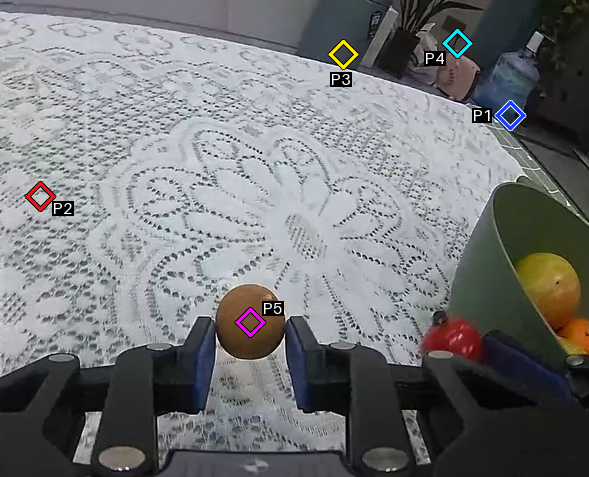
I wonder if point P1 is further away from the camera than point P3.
Yes
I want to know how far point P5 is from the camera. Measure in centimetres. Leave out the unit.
15.0
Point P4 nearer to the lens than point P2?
No
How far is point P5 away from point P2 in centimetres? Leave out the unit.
15.4
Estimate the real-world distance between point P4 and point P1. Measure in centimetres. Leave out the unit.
51.5
